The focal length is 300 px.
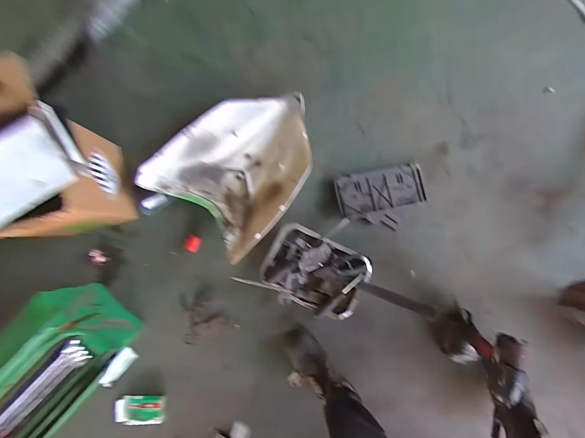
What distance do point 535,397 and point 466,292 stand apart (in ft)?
1.28

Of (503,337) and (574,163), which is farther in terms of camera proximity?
(574,163)

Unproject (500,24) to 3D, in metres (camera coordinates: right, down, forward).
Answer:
(0.667, -0.627, 0.963)

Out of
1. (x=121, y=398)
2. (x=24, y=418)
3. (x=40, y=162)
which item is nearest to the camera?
(x=24, y=418)

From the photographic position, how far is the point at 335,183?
3.045 ft

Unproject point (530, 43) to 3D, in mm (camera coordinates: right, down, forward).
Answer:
(767, -568, 967)

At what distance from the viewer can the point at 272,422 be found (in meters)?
0.96

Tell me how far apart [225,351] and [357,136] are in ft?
2.66

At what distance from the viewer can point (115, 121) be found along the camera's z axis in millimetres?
1175

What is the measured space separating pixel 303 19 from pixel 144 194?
2.569 feet

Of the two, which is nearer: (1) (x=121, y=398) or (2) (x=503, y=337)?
(2) (x=503, y=337)

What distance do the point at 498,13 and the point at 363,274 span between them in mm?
942

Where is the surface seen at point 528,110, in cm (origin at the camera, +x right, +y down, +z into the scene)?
(75.1, -34.7, 95.7)

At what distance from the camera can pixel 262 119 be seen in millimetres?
925

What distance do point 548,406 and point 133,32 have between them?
1731 millimetres

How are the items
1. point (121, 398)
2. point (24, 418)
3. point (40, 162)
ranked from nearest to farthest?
point (24, 418) < point (121, 398) < point (40, 162)

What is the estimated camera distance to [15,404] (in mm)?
675

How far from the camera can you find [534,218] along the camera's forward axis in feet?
3.17

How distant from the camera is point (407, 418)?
979mm

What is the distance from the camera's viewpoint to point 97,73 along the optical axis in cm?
109.5

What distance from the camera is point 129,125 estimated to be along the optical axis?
4.070ft

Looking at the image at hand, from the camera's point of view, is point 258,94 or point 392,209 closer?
point 392,209

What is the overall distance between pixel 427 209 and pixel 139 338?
3.194ft
